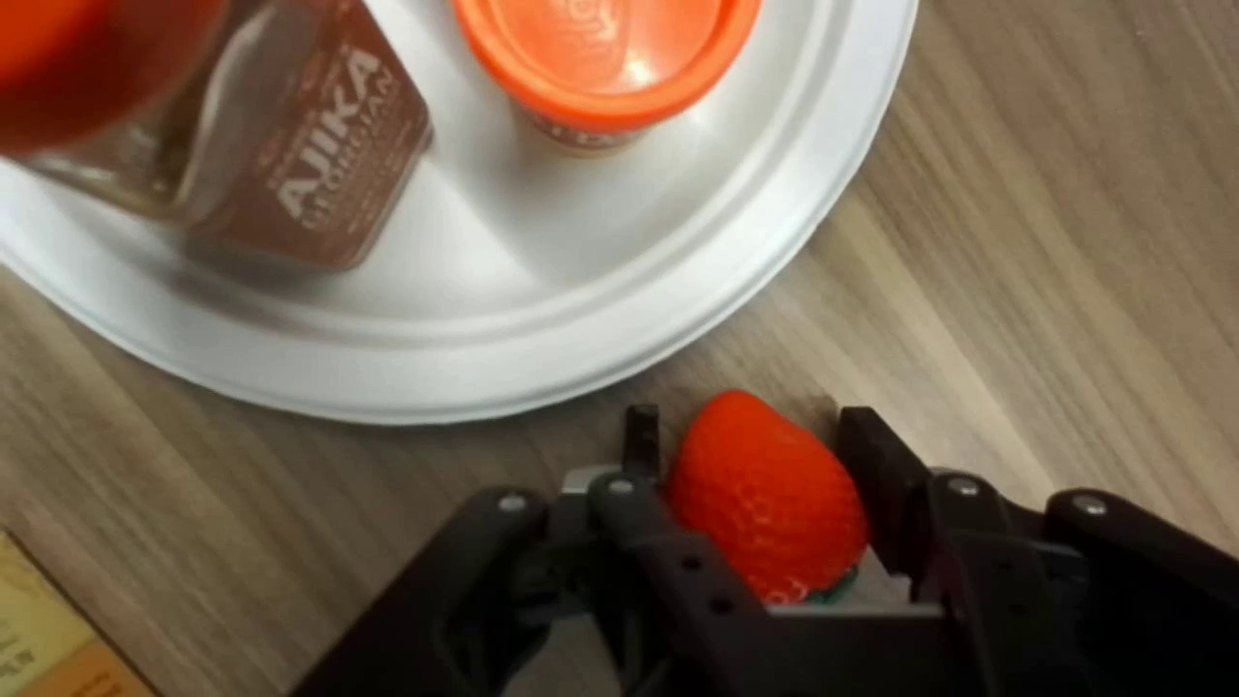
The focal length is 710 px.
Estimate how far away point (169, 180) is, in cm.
8.1
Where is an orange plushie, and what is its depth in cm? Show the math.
Pixel: (765, 495)
Endpoints: (691, 423), (852, 581)
Size in the image = √((852 - 691)² + (581 - 423)²) = 226 px
True size ≈ 4.5 cm
Distance from the camera = focal length · true size / size in the image = 710 · 4.5 / 226 = 14.1 cm
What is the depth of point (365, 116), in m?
0.118
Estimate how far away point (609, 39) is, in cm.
11.3
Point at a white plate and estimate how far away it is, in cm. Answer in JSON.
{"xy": [465, 387], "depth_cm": 14.9}
